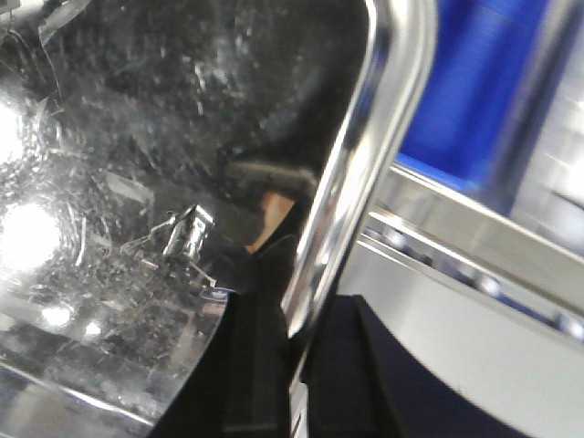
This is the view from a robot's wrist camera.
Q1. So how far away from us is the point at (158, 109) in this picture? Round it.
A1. 14 centimetres

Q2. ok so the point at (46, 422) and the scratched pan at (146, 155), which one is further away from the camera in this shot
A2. the point at (46, 422)

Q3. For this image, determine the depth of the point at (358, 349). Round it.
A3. 9 centimetres

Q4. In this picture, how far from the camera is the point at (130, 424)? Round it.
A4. 18 centimetres

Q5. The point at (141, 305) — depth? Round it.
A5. 16 centimetres

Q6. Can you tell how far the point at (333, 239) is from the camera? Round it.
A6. 13 centimetres

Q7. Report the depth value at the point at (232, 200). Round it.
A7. 14 centimetres

